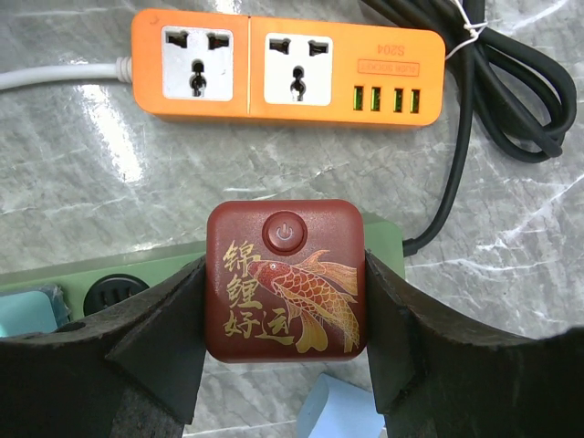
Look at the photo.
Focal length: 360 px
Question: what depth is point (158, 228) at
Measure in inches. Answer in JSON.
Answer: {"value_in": 8.4}

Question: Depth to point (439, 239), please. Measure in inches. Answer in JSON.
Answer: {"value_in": 9.3}

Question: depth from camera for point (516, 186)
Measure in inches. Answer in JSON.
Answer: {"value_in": 9.4}

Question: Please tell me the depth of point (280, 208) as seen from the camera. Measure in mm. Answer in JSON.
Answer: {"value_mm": 129}

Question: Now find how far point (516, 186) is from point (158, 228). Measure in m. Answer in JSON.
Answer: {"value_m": 0.233}

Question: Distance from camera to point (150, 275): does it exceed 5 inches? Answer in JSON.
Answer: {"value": true}

